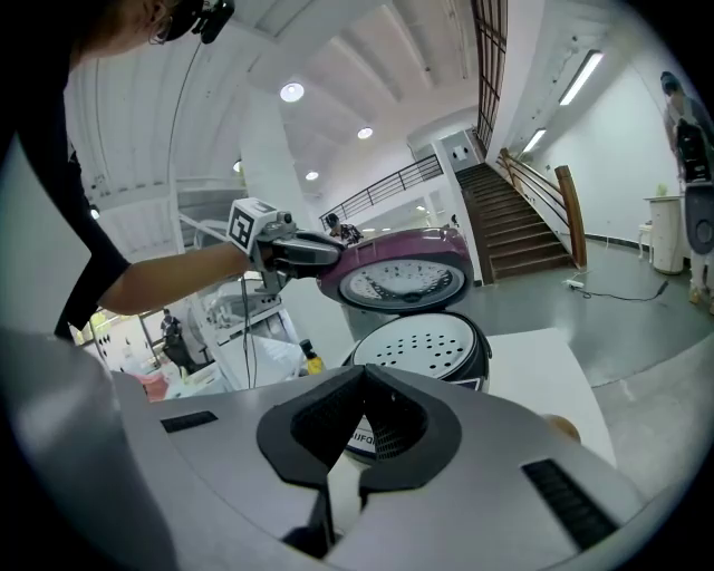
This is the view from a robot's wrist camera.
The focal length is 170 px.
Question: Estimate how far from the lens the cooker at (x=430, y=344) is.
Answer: That's 0.34 m.

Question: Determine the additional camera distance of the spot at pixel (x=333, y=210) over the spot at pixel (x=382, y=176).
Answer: 1.36 m behind.

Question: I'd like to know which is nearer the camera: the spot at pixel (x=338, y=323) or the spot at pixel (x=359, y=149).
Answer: The spot at pixel (x=338, y=323).

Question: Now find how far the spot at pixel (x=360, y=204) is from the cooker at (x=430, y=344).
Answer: Around 7.27 m.

